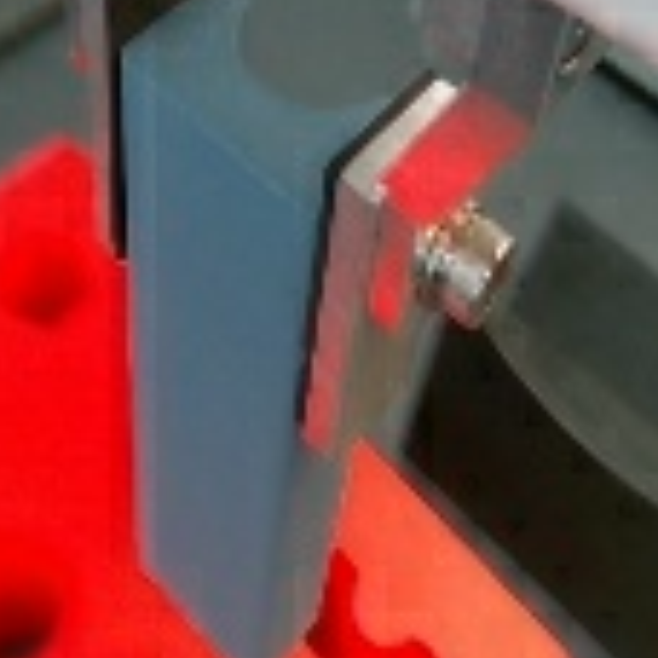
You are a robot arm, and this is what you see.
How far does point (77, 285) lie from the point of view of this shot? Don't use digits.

thirteen inches

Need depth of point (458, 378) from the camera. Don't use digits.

thirteen inches

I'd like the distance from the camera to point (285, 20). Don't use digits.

nineteen inches

